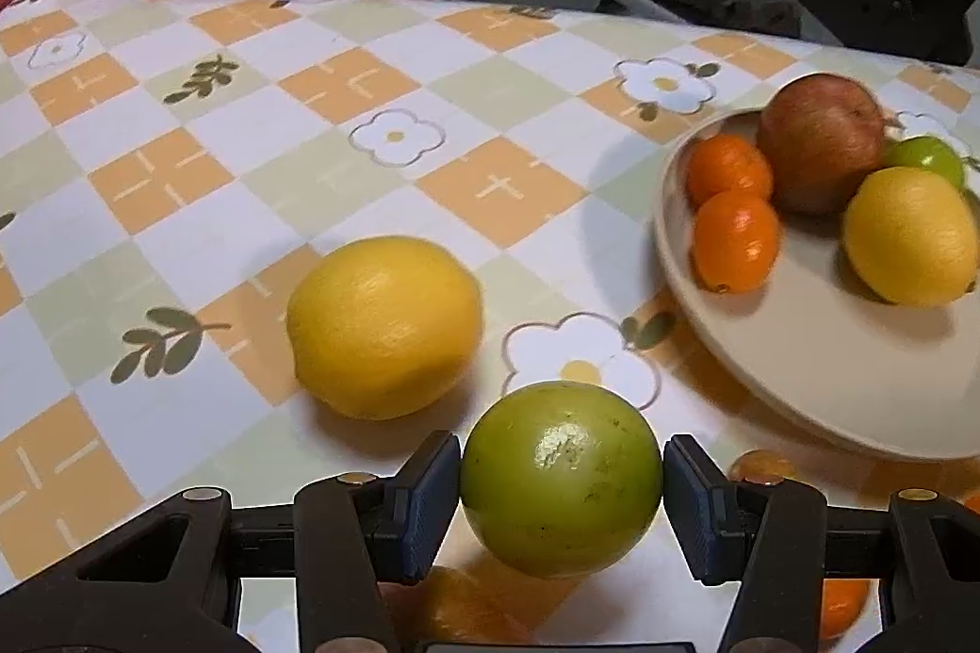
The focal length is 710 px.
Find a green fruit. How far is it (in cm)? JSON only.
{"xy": [561, 480], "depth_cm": 13.3}
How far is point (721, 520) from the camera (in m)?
0.11
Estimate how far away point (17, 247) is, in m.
0.24
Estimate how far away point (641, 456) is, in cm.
14.2
